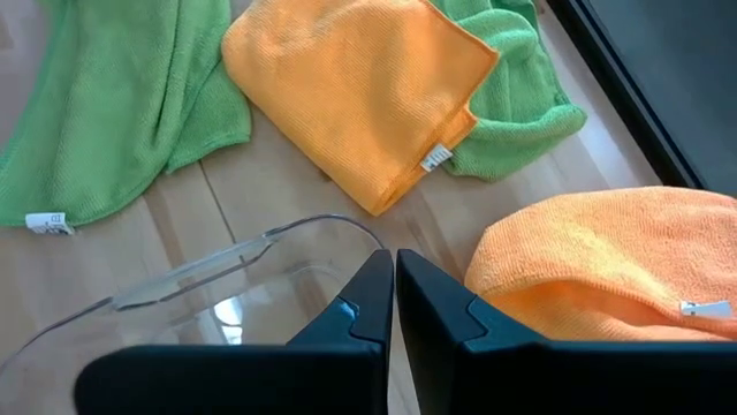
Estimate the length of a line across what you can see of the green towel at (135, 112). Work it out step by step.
Actual size ≈ 15.4 cm
Edge pixels: (24, 112), (249, 112)
Size in the image = 249 − 24 = 225 px
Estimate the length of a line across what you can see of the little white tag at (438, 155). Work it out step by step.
Actual size ≈ 2.1 cm
Edge pixels: (425, 170), (446, 148)
Size in the image = √((446 − 425)² + (170 − 148)²) = 30 px
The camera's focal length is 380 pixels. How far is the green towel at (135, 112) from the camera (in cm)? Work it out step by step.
Depth = focal length × actual size ÷ size in the image = 380 × 15.4 ÷ 225 = 26.0 cm
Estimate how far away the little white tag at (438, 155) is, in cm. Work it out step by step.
Depth = focal length × actual size ÷ size in the image = 380 × 2.1 ÷ 30 = 26.6 cm
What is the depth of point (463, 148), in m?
0.286
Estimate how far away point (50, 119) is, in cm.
26.1
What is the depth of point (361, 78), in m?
0.281
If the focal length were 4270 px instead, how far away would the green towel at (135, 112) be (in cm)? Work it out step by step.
Depth = focal length × actual size ÷ size in the image = 4270 × 15.4 ÷ 225 = 292.3 cm
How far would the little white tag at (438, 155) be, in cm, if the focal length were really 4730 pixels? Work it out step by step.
Depth = focal length × actual size ÷ size in the image = 4730 × 2.1 ÷ 30 = 331.1 cm
